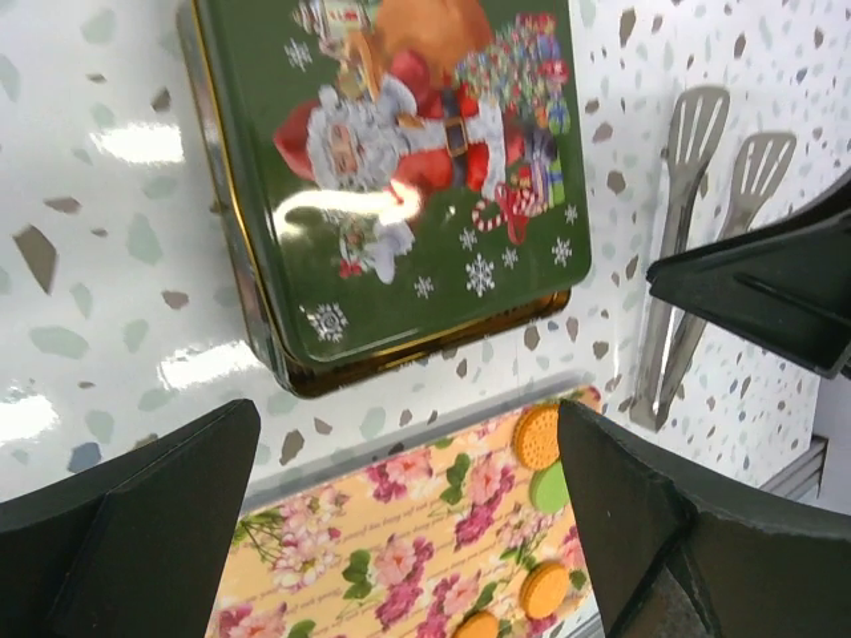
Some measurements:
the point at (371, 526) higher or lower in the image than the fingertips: lower
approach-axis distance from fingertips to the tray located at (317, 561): 18 mm
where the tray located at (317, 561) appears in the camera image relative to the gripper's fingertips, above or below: below
